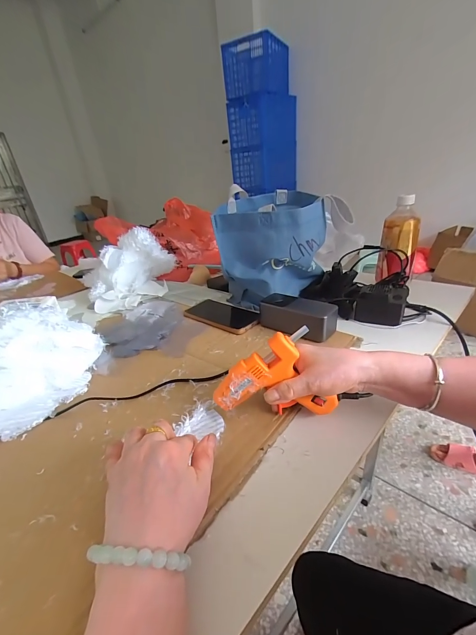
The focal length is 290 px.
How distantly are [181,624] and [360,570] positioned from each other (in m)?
0.451

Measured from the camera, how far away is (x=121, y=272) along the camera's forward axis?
2.434 feet

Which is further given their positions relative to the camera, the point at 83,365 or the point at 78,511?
the point at 83,365

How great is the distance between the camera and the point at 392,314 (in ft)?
1.713

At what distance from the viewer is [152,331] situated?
22.35 inches

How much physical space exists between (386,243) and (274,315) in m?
0.302

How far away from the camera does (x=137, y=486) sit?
0.217 meters

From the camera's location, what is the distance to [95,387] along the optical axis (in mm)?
436

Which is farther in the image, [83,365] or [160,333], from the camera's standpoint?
[160,333]

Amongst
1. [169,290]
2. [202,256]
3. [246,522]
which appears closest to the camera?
[246,522]

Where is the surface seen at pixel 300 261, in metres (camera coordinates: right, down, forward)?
(0.118, -0.103, 0.577)

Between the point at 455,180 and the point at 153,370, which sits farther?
the point at 455,180

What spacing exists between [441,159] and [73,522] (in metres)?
1.338

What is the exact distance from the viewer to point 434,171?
1.115 m

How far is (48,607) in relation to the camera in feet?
0.647

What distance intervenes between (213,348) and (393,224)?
0.452m

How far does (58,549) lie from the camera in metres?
0.231

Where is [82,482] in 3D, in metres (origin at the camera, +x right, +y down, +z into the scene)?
(-0.162, 0.173, 0.287)

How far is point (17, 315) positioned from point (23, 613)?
0.364 meters

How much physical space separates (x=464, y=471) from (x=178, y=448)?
1.311 meters

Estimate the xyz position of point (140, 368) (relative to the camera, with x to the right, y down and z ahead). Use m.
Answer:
(-0.160, 0.086, 0.468)

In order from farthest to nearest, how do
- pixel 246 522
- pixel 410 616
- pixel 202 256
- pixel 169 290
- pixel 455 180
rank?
pixel 455 180 → pixel 202 256 → pixel 169 290 → pixel 410 616 → pixel 246 522

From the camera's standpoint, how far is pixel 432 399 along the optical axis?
310mm
